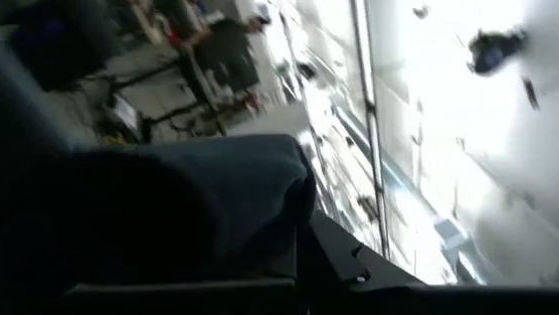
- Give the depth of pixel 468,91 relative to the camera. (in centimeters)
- About 251.4 cm.
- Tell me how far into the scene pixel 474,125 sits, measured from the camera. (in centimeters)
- About 260.7 cm.
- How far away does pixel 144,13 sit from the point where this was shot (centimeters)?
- About 228.9 cm.
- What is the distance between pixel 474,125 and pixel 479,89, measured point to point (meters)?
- About 0.321 m.
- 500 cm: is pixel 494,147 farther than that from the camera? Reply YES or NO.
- NO.
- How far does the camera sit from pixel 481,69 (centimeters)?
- About 216.1 cm.
